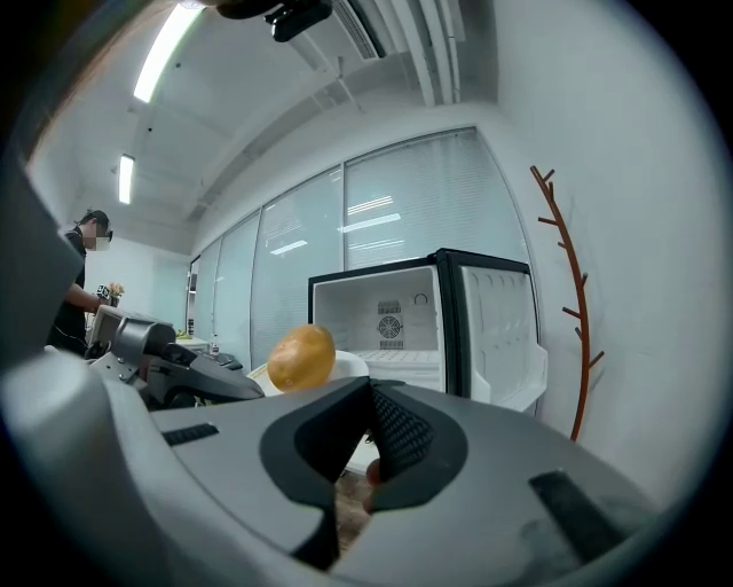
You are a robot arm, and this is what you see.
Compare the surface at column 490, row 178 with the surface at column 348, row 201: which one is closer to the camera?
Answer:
The surface at column 490, row 178
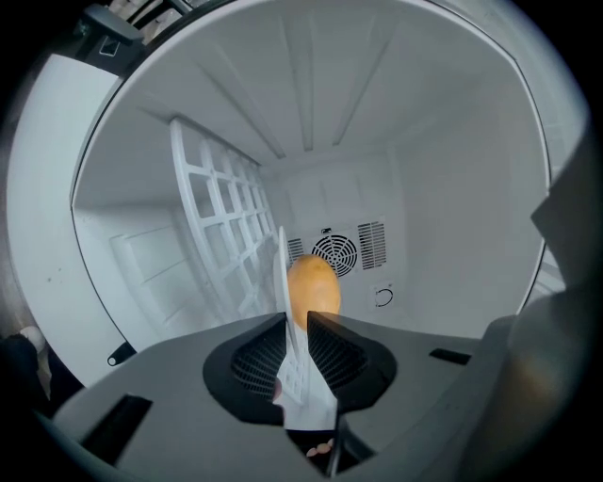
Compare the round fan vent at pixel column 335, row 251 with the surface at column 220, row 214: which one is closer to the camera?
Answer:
The surface at column 220, row 214
